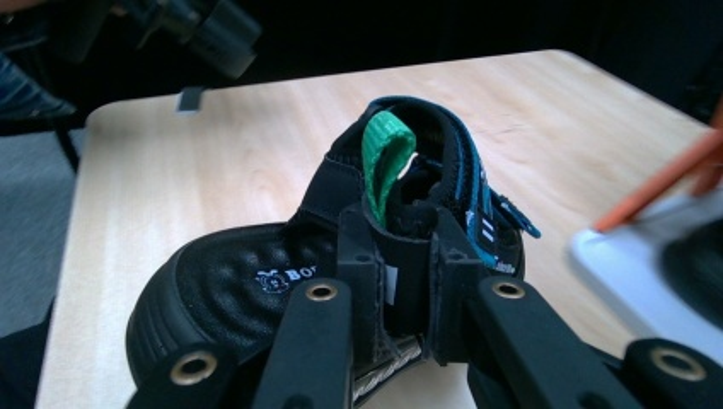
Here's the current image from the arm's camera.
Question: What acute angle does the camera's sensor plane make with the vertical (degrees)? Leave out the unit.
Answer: 44

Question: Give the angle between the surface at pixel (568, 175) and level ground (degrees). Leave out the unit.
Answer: 0

